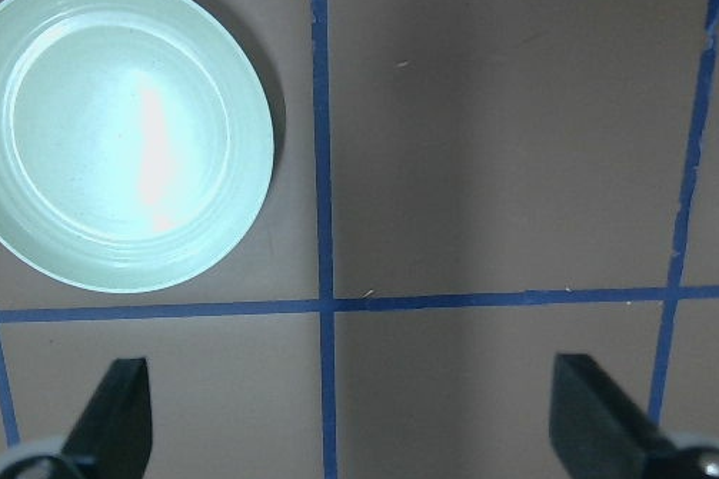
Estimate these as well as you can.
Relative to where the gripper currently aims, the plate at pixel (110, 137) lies 14.0 cm to the left and 2.6 cm up.
